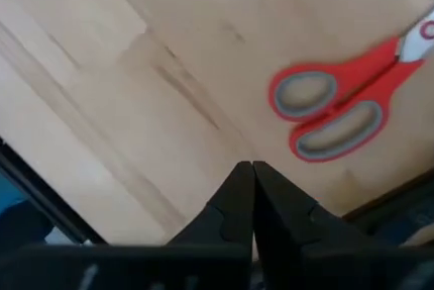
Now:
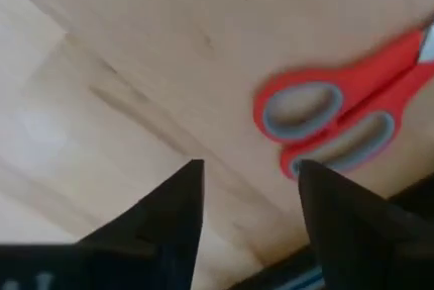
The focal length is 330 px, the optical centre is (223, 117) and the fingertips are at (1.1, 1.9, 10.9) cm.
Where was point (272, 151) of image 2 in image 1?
[283, 128]
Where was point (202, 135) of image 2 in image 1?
[228, 109]
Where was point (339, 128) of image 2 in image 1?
[337, 113]
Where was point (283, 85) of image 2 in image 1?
[291, 74]
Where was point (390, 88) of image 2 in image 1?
[376, 81]
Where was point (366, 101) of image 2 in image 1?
[359, 91]
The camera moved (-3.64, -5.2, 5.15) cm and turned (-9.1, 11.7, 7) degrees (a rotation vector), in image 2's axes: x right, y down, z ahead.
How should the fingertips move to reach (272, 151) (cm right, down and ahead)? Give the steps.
In image 1: (283, 128)
Lens distortion: small
With the camera's turn undone = (283, 128) rotated by (9.1, -11.7, -7) degrees = (213, 72)
Shift in y = 72 − 151 = -79 px
Pixels from centre = 72 − 117 = -45 px
Depth = (focal length × move down − pixels from centre × move ahead) ÷ shift = (330 × (-5.2) − (-45) × 5.15) ÷ (-79) = (-1716 − (-231.75)) ÷ (-79) = -1484.25 ÷ (-79) = 18.8 cm
Right of the camera = (x − centre x) × depth ÷ focal length = (272 − 223) × 18.8 ÷ 330 = 2.8 cm
Down from the camera = (y − centre y) × depth ÷ focal length = (151 − 117) × 18.8 ÷ 330 = 1.9 cm
Offset = (right, down, depth) − fingertips = (2.8, 1.9, 18.8) − (1.1, 1.9, 10.9) = (1.7, 0.0, 7.9) cm
Is that point where the fingertips would close? no
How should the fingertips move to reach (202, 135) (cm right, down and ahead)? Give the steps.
In image 1: (228, 109)
Lens distortion: small
With the camera's turn undone = (228, 109) rotated by (9.1, -11.7, -7) degrees = (155, 59)
Shift in y = 59 − 135 = -76 px
Pixels from centre = 59 − 117 = -58 px
Depth = (focal length × move down − pixels from centre × move ahead) ÷ shift = (330 × (-5.2) − (-58) × 5.15) ÷ (-76) = (-1716 − (-298.7)) ÷ (-76) = -1417.3 ÷ (-76) = 18.6 cm
Right of the camera = (x − centre x) × depth ÷ focal length = (202 − 223) × 18.6 ÷ 330 = -1.2 cm
Down from the camera = (y − centre y) × depth ÷ focal length = (135 − 117) × 18.6 ÷ 330 = 1.0 cm
Offset = (right, down, depth) − fingertips = (-1.2, 1.0, 18.6) − (1.1, 1.9, 10.9) = (-2.3, -0.9, 7.7) cm
Is that point where the fingertips would close? no
